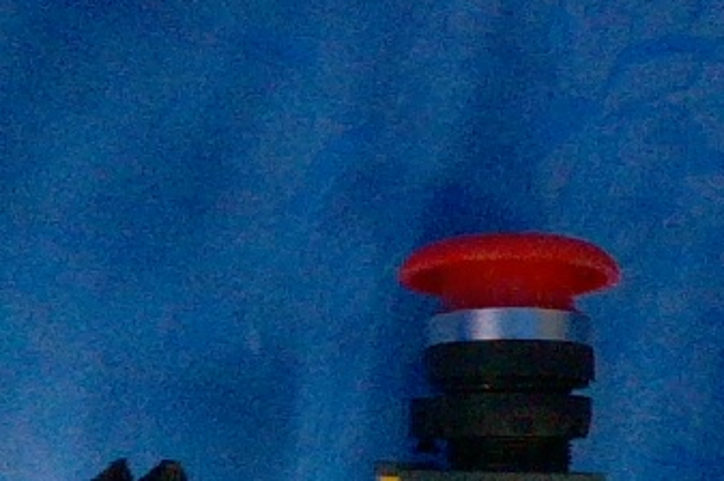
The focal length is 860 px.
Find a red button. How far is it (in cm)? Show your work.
Pixel: (490, 269)
Edges: (400, 273), (617, 269)
Apparent size = √((617 - 400)² + (273 - 269)²) = 217 px
Actual size ≈ 4.1 cm
Depth = focal length × actual size / apparent size = 860 × 4.1 / 217 = 16.2 cm
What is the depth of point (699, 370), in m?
0.198
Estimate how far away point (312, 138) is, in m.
0.186
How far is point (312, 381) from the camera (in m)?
0.174
